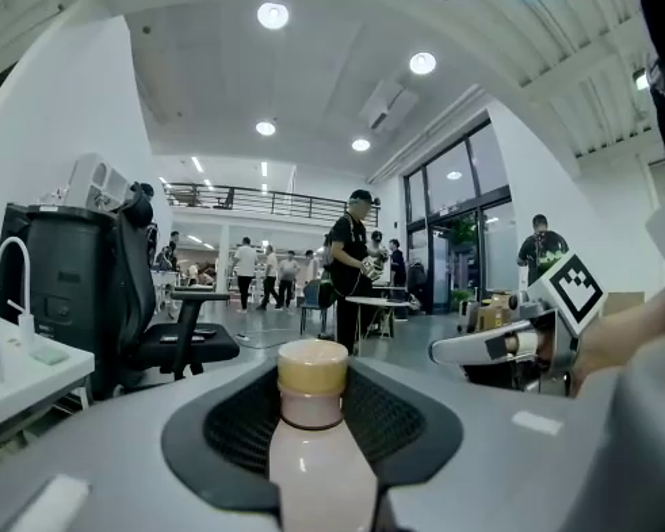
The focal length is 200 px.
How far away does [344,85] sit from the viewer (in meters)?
3.912

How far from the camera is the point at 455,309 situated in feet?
15.157

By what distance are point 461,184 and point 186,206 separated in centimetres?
712.8

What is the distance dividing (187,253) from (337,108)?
222.55 inches

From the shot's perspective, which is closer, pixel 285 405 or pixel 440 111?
pixel 285 405

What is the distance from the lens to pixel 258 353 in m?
1.845

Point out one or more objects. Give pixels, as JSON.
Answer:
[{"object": "pale pink bottle", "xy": [316, 482]}]

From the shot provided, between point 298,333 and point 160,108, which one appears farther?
point 160,108

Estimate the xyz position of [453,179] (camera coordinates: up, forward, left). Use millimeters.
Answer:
(2107, 4529, -3007)

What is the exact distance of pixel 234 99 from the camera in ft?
12.578

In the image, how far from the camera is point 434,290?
17.069 feet

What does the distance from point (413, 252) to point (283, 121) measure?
5.164m

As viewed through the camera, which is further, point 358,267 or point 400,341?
point 400,341

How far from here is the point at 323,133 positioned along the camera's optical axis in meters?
5.225

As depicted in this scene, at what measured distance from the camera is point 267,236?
5557 mm

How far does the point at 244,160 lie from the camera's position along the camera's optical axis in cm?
557.5

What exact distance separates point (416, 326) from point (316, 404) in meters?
4.033

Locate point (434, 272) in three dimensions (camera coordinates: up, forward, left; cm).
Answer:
(-18.1, 520.2, -268.6)
